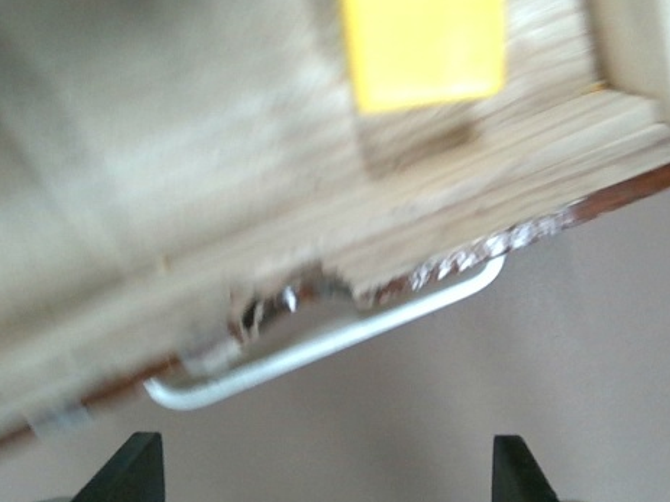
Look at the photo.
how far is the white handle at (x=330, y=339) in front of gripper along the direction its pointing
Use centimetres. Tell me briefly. Roughly 8.8 centimeters.
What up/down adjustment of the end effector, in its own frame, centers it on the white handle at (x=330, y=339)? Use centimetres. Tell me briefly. About 1.6 centimeters up.
